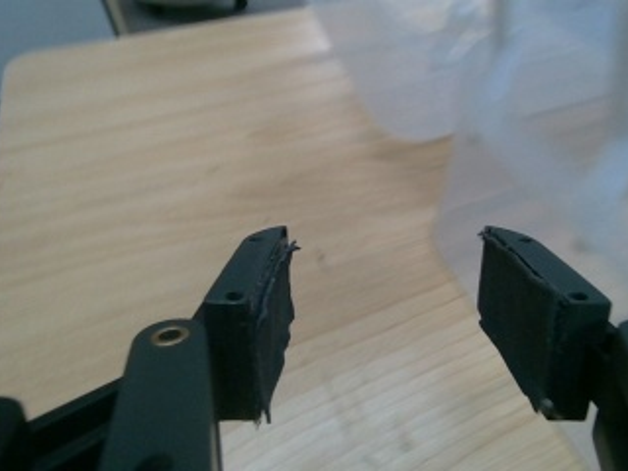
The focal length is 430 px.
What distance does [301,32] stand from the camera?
402mm

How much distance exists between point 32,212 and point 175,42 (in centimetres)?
20.9

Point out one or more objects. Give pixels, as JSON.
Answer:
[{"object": "box", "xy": [538, 163]}]

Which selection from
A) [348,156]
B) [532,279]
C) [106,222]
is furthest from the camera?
[348,156]

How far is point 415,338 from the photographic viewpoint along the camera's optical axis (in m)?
0.203

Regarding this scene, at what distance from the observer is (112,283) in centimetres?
23.0

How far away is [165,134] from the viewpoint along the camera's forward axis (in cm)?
30.7

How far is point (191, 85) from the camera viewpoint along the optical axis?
346mm

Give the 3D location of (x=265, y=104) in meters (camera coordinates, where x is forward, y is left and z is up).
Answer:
(0.328, 0.036, 0.100)

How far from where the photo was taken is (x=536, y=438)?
0.563 feet

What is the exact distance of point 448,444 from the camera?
17.2 centimetres

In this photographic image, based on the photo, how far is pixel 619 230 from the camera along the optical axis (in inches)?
9.43

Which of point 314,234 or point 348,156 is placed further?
point 348,156

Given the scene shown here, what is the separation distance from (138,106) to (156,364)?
31.0cm

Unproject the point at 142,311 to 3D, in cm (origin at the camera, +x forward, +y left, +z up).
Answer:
(21.9, 8.5, -3.8)

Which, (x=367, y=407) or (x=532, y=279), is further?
(x=367, y=407)

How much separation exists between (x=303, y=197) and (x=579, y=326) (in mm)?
207

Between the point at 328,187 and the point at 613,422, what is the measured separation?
0.218 meters
